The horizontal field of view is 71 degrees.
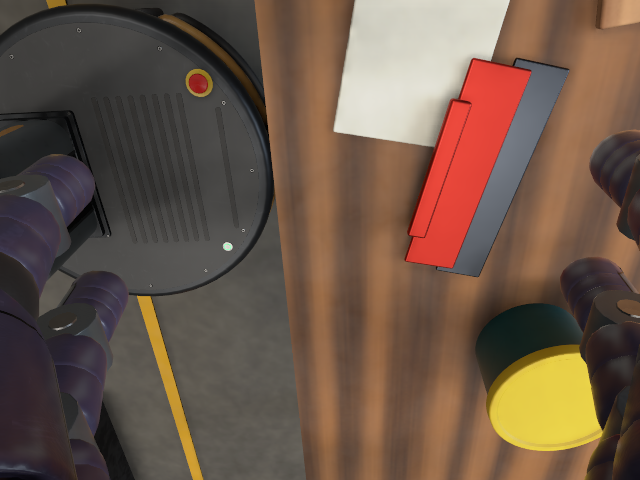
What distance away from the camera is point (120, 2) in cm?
96.5

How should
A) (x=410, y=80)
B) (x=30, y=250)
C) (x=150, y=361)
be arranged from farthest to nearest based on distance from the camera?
(x=150, y=361) > (x=410, y=80) > (x=30, y=250)

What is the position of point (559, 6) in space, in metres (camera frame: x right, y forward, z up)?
(0.142, 0.268, 0.138)

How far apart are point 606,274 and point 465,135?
17.3 cm

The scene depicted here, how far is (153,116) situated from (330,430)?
2.095 feet

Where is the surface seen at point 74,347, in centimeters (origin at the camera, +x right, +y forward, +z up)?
(-6.9, 12.8, -3.0)

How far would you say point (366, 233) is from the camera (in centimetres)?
34.4

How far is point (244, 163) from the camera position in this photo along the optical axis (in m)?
0.863

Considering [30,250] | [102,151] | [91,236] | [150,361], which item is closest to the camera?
[30,250]

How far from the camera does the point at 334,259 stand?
1.167ft

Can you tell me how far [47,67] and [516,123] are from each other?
2.643 ft

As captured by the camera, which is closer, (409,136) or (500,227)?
(409,136)

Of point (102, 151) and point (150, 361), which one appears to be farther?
point (150, 361)

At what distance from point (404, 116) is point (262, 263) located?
40.08 inches

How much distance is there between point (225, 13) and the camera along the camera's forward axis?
0.972 m

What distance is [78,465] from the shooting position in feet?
0.314

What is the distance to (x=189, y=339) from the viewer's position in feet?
4.668

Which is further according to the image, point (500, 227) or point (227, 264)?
point (227, 264)

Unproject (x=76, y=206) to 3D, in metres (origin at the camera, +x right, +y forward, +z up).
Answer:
(-0.073, 0.135, 0.010)

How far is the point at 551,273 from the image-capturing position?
14.12 inches

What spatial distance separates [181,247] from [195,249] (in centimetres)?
3.0

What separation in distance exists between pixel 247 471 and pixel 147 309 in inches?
32.37

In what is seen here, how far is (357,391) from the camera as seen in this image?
1.399 ft
